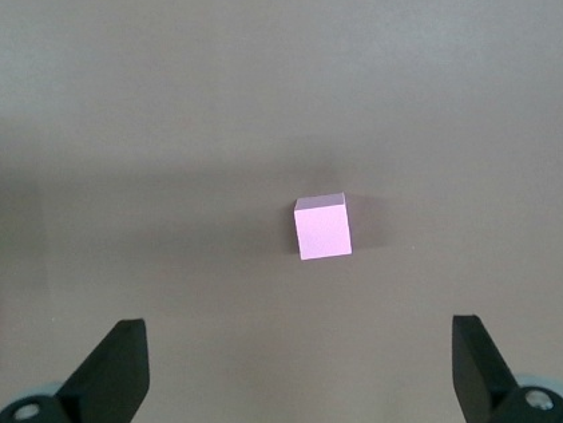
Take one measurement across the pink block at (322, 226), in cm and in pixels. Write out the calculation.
Real size ≈ 6.3 cm
Opposite edges: (295, 230), (348, 223)
Size in pixels = √((348 − 295)² + (230 − 223)²) = 53 px
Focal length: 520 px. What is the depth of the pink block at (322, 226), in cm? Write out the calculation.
Distance from the camera = focal length × real size / size in pixels = 520 × 6.3 / 53 = 61.8 cm
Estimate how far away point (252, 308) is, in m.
0.676
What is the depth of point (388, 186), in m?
0.655
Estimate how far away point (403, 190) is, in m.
0.656
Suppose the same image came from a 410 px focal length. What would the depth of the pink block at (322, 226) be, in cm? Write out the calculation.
Distance from the camera = focal length × real size / size in pixels = 410 × 6.3 / 53 = 48.7 cm
